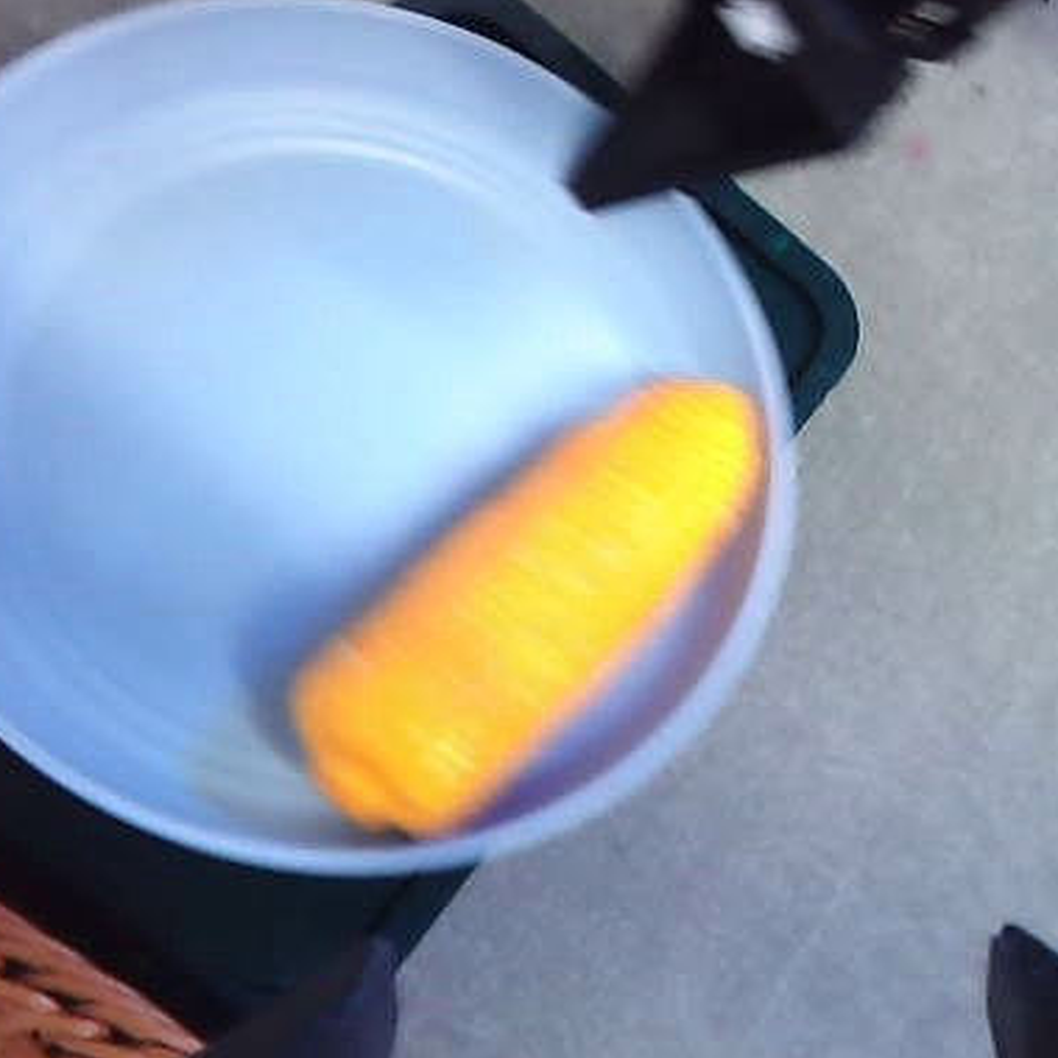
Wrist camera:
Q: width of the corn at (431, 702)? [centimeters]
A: 5.0 centimeters
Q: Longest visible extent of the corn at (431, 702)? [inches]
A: 5.4 inches
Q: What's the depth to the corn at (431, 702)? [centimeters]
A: 26.9 centimeters
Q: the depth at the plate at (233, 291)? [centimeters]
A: 31.5 centimeters
